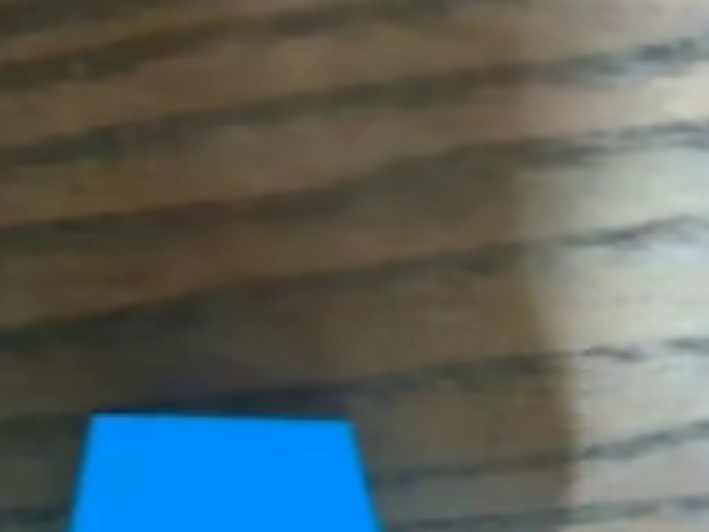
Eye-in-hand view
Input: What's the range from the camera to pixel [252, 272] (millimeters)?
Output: approximately 101 mm
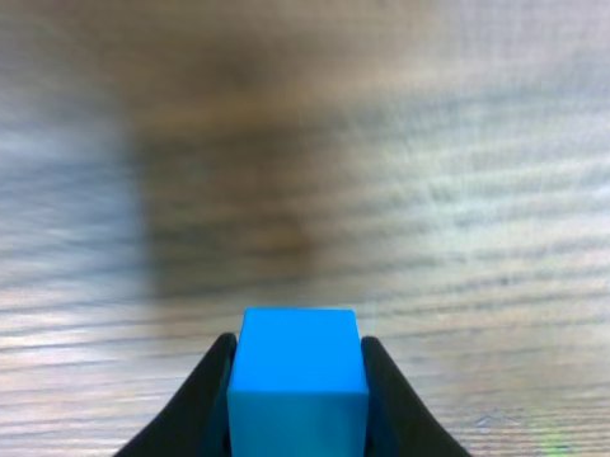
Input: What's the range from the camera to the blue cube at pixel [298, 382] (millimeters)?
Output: approximately 77 mm
